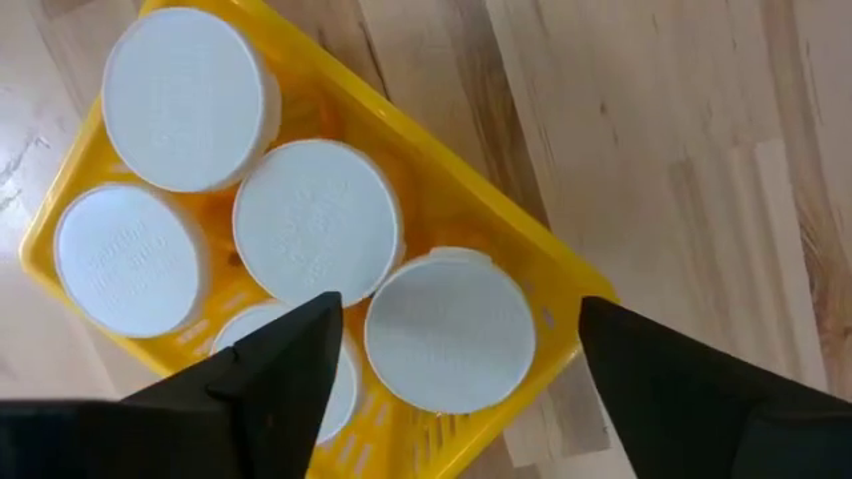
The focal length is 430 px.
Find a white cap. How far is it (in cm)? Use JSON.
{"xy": [128, 246], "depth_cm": 11.2}
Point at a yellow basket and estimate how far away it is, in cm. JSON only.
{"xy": [397, 439], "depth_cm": 14.9}
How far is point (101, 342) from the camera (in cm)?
20.1
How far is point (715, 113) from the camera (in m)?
0.15
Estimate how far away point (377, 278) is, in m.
0.11
